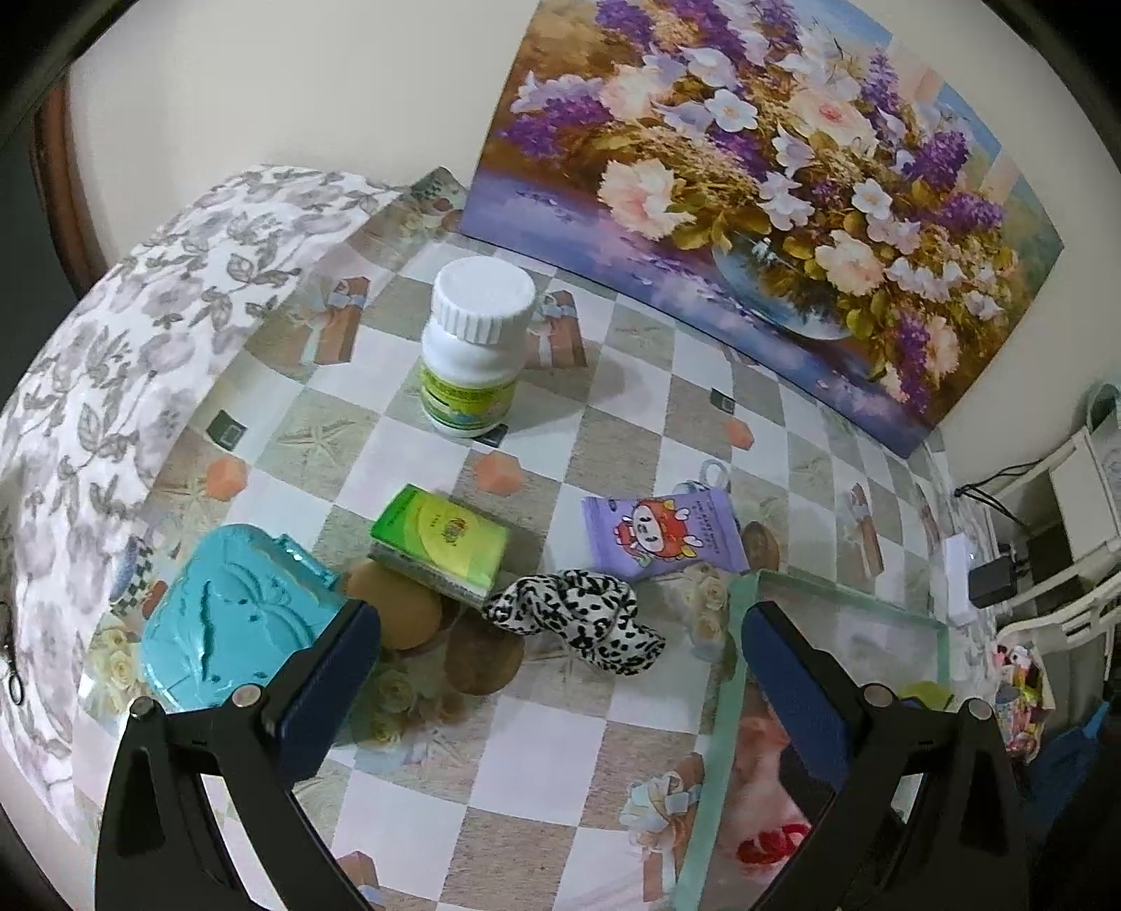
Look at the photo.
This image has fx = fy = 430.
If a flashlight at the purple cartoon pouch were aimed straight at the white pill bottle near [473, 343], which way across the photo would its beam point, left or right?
left
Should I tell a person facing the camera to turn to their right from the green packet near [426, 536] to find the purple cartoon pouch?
no
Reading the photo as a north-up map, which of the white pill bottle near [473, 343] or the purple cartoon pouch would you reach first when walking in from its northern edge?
the white pill bottle
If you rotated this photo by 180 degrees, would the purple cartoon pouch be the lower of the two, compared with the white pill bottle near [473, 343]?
no
